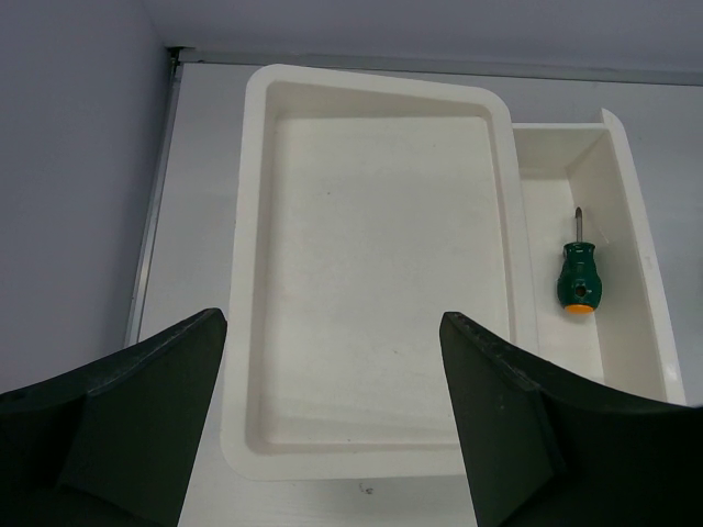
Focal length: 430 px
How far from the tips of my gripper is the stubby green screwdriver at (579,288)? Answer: It measures 11.0 inches.
